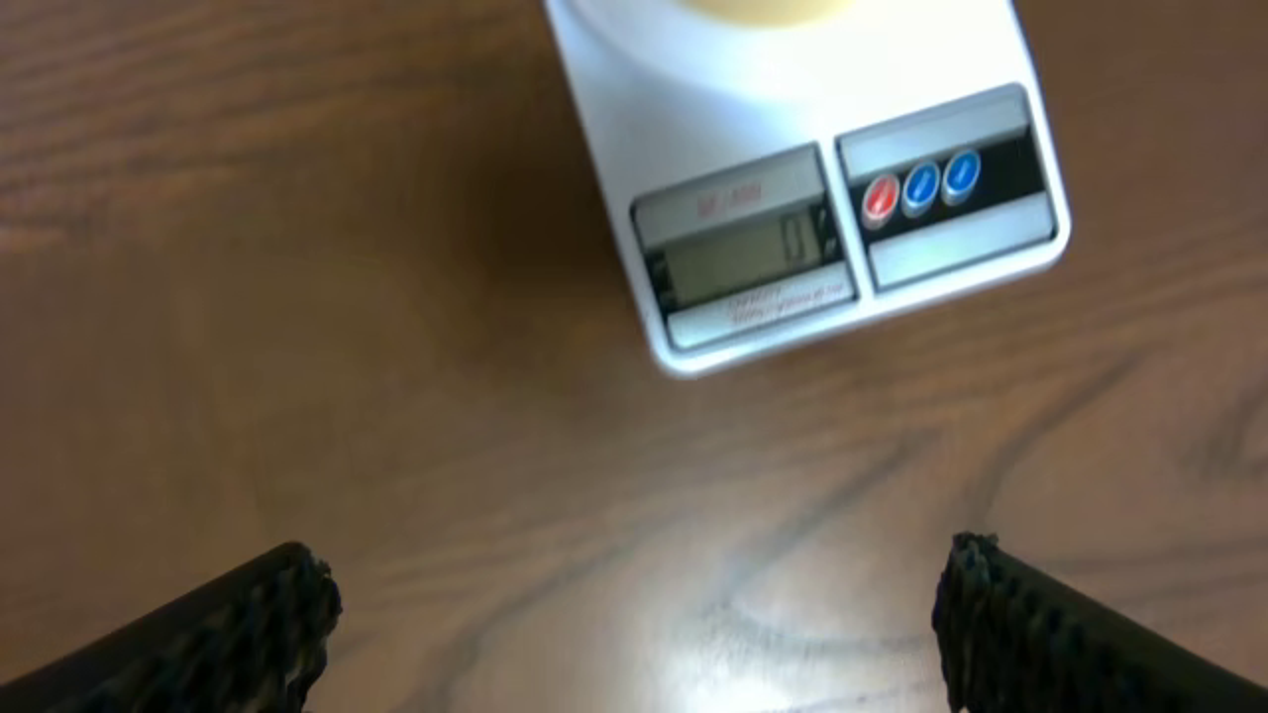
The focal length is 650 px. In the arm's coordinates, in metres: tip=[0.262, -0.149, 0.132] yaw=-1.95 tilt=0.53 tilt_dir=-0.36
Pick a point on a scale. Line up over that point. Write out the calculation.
Scale: pixel (825, 155)
Where the gripper would land: (638, 478)
Error right in the image ≈ 0.062 m
Error up in the image ≈ 0.112 m
Image right, in the arm's axes = (cos(yaw), sin(yaw)) = (cos(-1.95), sin(-1.95)) = (-0.370, -0.929)
Image up, in the arm's axes = (-sin(yaw), cos(yaw)) = (0.929, -0.370)
Move = error right × image right + error up × image up = 0.062 × (-0.370, -0.929) + 0.112 × (0.929, -0.370) = (0.081, -0.099) m
Target = tip + move = (0.262, -0.149) + (0.081, -0.099) = (0.343, -0.248) m
Length of the move = √(0.081² + (-0.099)²) = 0.128 m
Lined up already (within 0.02 m)? 0.128 ≥ 0.02, so no
